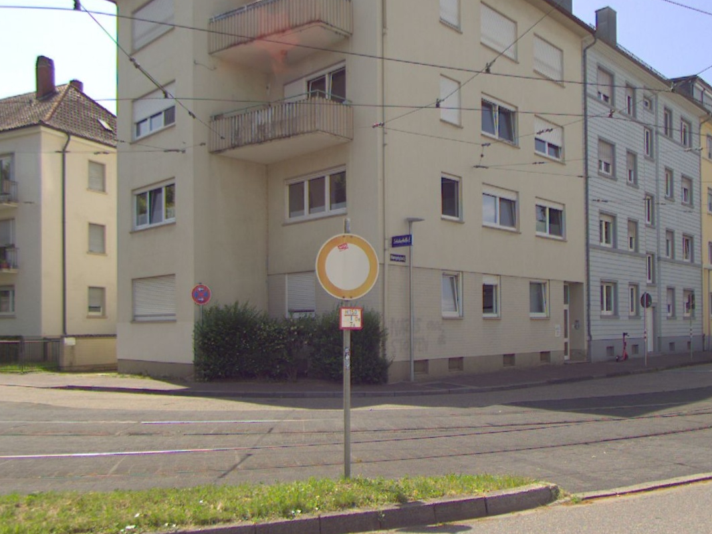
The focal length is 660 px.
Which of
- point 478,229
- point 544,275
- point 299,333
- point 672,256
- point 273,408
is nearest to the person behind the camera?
point 273,408

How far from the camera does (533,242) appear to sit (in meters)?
24.9

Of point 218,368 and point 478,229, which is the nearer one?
point 218,368

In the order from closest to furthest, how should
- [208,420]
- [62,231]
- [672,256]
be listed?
[208,420] < [62,231] < [672,256]

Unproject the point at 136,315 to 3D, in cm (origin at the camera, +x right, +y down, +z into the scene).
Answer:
(-752, 161, 2263)

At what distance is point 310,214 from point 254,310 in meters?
3.74

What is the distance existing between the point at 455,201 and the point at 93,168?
1943cm

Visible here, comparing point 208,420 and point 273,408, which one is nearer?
point 208,420

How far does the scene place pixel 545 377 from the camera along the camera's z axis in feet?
65.9

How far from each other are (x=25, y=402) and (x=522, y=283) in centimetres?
1708

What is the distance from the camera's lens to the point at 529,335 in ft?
80.3

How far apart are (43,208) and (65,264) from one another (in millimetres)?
2586

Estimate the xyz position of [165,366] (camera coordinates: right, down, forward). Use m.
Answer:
(-6.08, 3.07, 21.04)

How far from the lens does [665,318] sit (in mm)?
34220

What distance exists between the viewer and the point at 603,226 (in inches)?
1193

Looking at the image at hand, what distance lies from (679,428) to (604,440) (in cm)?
187

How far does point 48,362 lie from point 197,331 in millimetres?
8293

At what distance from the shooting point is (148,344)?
2186cm

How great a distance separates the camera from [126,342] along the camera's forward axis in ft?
75.5

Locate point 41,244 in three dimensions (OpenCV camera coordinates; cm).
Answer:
(-1389, -93, 2950)

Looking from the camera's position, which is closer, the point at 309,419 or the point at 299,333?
the point at 309,419

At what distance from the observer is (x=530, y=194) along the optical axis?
81.9 feet

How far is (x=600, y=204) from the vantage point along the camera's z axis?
29095 millimetres
